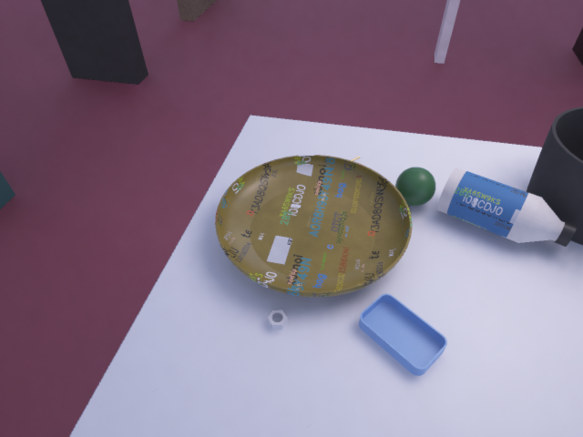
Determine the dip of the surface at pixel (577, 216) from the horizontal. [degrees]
approximately 85°
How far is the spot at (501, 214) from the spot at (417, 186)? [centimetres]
approximately 11 cm
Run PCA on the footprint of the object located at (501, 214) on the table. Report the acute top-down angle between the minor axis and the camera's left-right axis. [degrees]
approximately 54°
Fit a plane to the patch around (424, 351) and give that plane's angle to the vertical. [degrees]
approximately 90°
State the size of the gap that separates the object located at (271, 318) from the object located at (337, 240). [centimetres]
approximately 2 cm
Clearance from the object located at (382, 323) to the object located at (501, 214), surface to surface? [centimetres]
approximately 17 cm
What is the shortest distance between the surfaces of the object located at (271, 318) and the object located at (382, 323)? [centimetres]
approximately 8 cm
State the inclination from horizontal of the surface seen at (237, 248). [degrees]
approximately 28°
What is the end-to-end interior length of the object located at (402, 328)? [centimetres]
approximately 8 cm
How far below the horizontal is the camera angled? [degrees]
approximately 45°
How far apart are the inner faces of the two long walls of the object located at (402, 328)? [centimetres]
approximately 5 cm
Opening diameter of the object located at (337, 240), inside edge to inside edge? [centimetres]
approximately 25 cm
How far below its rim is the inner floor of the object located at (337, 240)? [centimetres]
approximately 3 cm
